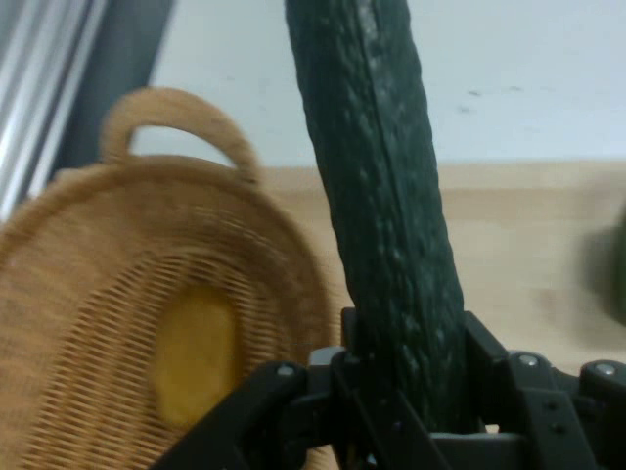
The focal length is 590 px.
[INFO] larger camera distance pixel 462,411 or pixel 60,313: Pixel 60,313.
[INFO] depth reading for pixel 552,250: 387 millimeters.
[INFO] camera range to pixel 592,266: 380 millimeters.
